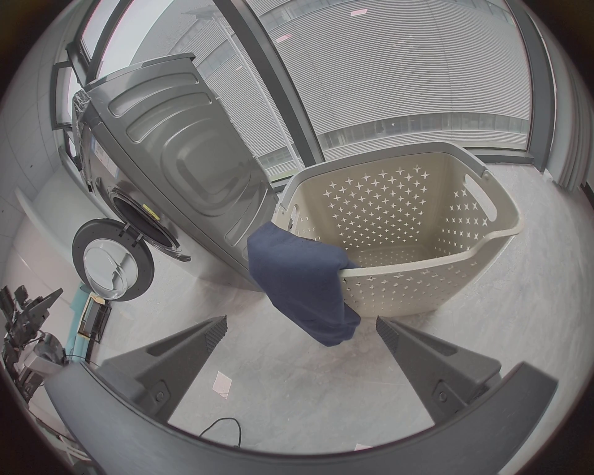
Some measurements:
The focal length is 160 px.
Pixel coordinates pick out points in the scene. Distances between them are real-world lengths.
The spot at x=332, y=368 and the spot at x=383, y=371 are 137 mm apart.
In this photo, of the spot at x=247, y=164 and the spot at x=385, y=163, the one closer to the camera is the spot at x=385, y=163.
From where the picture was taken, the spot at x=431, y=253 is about 408 mm away.
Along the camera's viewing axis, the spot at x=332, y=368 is 360 mm out.
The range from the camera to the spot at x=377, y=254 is 519 mm.
